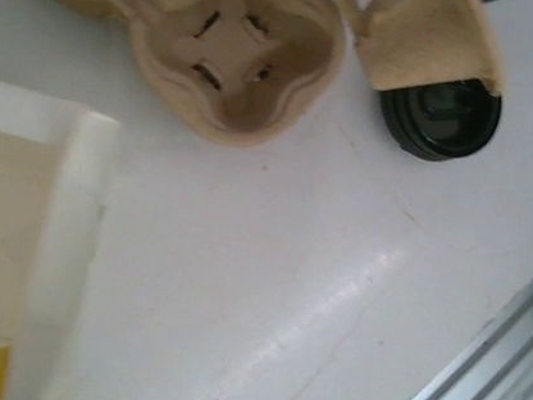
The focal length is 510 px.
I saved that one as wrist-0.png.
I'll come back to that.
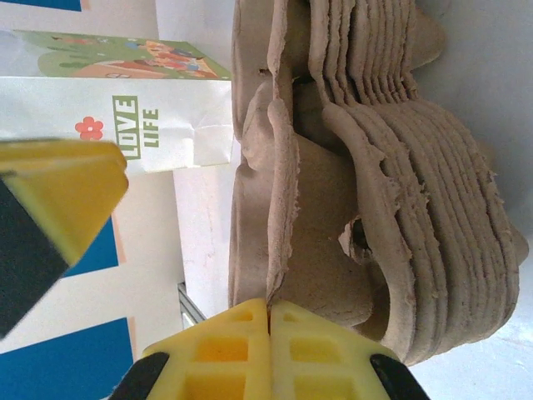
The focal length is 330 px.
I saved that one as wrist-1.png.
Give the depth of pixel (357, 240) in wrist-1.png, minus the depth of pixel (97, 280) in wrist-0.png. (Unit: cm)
-21.2 cm
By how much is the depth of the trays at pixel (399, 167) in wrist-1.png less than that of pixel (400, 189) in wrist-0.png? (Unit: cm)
28.2 cm
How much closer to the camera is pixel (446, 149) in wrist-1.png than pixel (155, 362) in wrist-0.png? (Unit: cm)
21.6 cm
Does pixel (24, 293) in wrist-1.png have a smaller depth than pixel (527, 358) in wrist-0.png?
Yes
